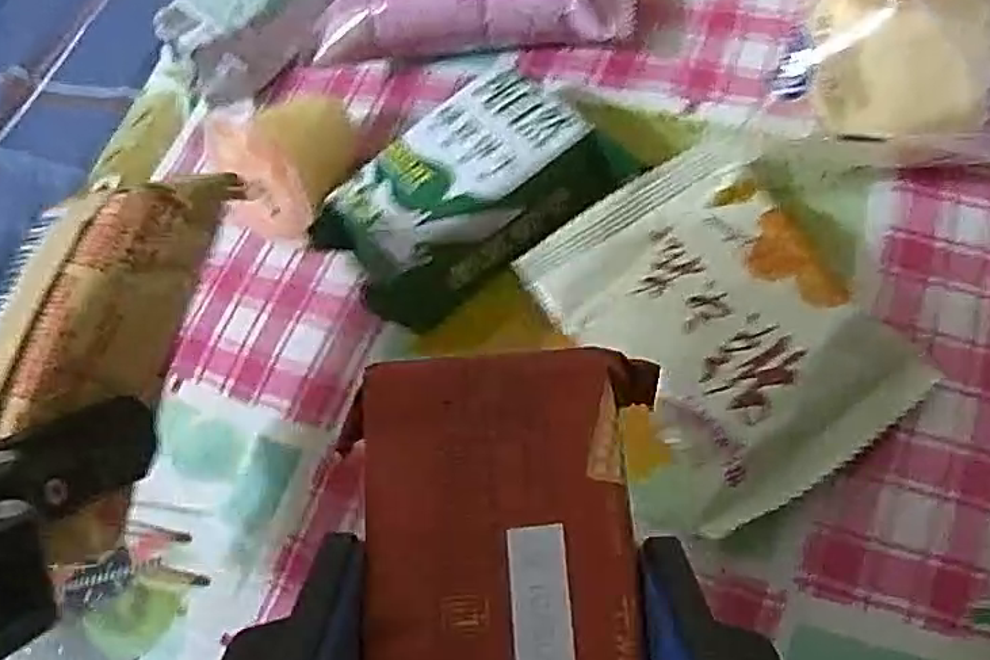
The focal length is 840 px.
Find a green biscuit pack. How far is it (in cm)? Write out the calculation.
Pixel: (501, 160)
Edges: (363, 269), (575, 110)
Size in the image = sqrt((575 - 363)^2 + (269 - 110)^2) = 265 px
Actual size: about 7.0 cm
Depth = focal length * actual size / size in the image = 840 * 7.0 / 265 = 22.2 cm
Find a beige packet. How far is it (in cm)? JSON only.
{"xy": [690, 270], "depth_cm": 18.9}
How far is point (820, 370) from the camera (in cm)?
16.6
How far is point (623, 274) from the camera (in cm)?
19.9
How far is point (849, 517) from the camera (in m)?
0.17
